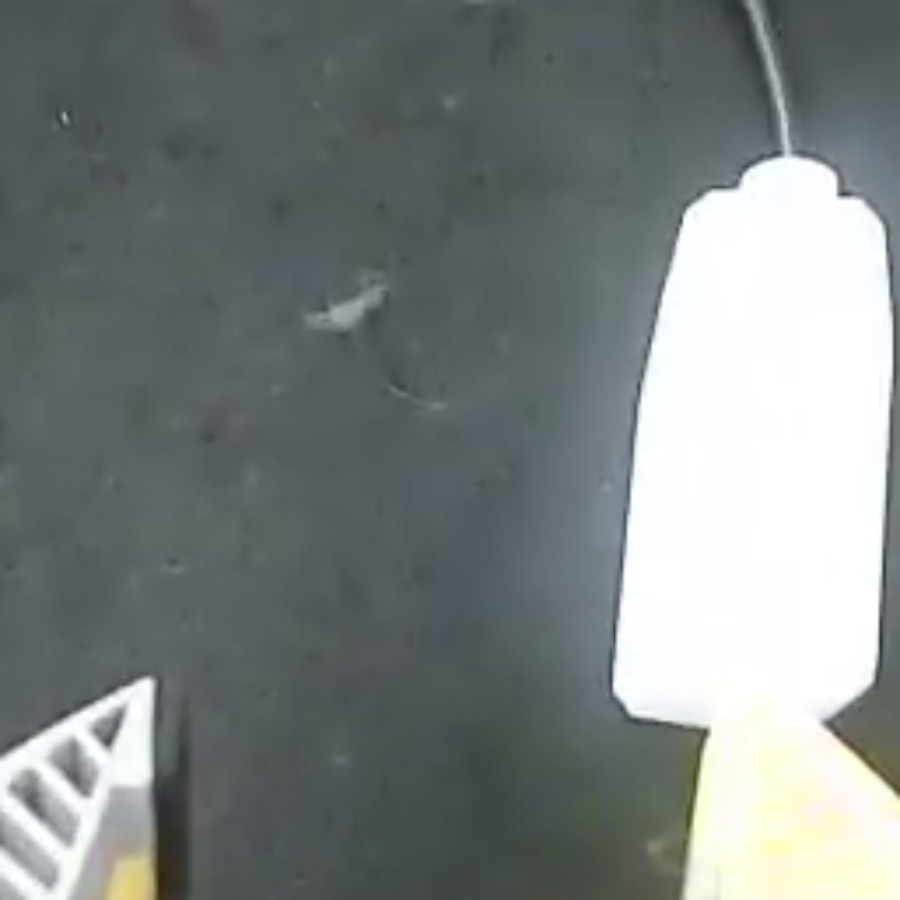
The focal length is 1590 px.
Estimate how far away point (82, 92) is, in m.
0.19
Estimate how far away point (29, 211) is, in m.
0.18
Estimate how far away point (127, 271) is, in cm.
18.0
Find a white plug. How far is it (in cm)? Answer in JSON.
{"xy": [761, 457], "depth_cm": 14.2}
